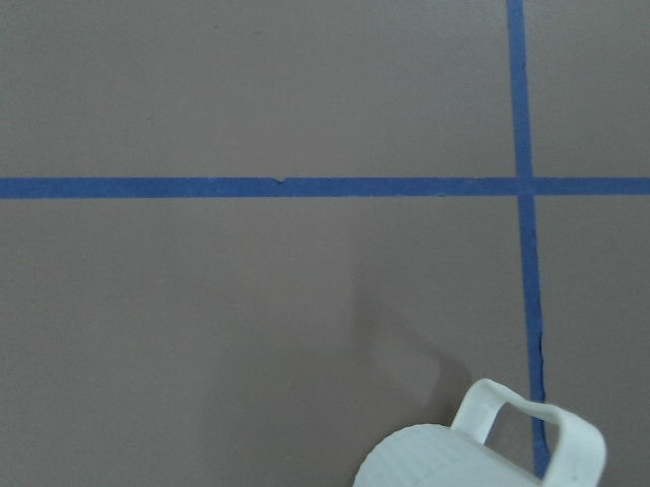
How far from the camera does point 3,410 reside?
212 mm

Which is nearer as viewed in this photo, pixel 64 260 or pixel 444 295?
pixel 64 260

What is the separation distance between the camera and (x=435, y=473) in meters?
0.190

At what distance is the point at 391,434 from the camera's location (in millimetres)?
233

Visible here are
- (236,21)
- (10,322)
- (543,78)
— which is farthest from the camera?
(543,78)

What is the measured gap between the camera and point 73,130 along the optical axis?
0.225 metres

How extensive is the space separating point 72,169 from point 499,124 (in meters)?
0.221

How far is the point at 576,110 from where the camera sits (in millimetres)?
267

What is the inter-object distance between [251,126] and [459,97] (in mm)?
114

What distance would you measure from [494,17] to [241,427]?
257 millimetres

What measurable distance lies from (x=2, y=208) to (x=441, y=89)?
22.6 centimetres

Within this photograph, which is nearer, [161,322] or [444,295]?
[161,322]

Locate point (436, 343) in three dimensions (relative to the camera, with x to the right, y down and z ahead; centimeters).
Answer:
(5.8, 5.1, 24.5)

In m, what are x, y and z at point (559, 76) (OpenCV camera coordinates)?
(0.133, -0.096, 0.267)

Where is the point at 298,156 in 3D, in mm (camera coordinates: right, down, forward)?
(-14, -45, 241)

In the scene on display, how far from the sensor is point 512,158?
10.19 inches

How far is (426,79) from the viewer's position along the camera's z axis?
0.835ft

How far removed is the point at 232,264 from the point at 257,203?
0.033 m

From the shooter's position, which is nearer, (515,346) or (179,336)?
(179,336)

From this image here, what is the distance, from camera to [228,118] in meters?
0.237

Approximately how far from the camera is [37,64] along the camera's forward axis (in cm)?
22.5

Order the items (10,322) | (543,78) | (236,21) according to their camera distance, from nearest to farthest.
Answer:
(10,322)
(236,21)
(543,78)

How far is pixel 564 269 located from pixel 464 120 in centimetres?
9.8
